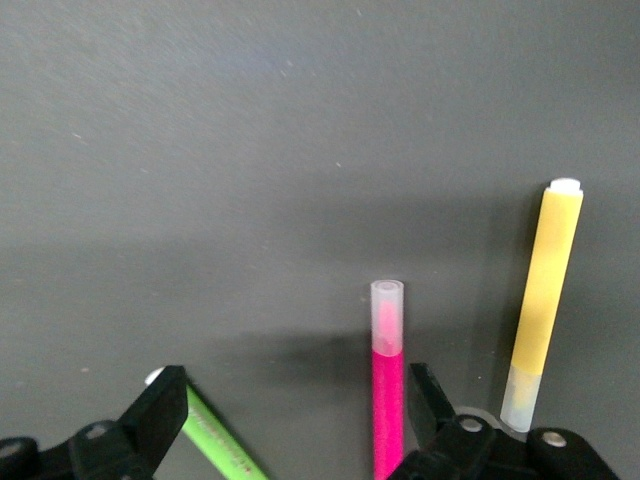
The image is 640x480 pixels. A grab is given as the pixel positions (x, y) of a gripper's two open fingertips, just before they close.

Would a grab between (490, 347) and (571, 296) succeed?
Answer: No

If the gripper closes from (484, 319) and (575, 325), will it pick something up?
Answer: Yes

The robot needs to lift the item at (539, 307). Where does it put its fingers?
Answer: [[498, 310], [566, 311]]

